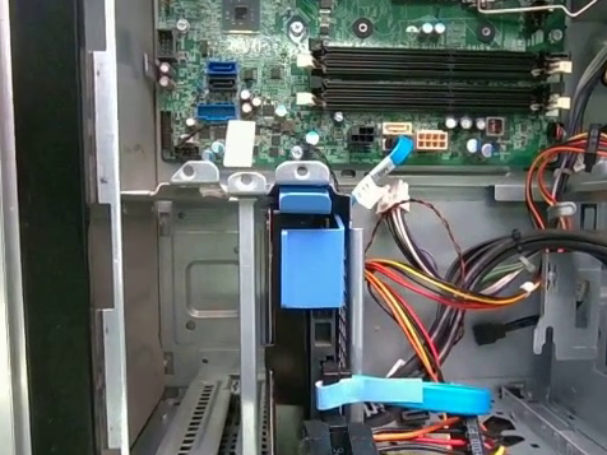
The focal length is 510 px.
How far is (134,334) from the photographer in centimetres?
24.6

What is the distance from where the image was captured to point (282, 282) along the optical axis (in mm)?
164

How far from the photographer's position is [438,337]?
0.841 ft

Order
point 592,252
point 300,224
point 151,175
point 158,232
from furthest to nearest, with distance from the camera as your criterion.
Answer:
point 158,232
point 151,175
point 592,252
point 300,224

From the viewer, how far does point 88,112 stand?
5.76 inches

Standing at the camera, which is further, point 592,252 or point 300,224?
point 592,252

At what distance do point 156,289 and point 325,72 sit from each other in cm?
16.3

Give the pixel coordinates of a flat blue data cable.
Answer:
[413,393]

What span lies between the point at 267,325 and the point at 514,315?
0.218 m

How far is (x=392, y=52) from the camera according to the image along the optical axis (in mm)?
297

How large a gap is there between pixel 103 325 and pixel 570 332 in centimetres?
24.2

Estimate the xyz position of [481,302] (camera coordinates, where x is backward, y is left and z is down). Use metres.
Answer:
(-0.251, -0.090, 0.038)

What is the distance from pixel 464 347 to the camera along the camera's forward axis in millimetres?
329

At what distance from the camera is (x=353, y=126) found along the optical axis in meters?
0.296

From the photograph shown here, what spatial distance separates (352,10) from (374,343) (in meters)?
0.205

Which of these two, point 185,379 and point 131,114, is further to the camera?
point 185,379

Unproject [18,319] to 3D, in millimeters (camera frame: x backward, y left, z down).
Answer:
(-320, 182, 59)

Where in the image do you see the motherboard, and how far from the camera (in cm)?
[413, 65], 29.7 cm

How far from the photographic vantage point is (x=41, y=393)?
146 millimetres

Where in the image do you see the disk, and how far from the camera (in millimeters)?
[311, 265], 165 millimeters
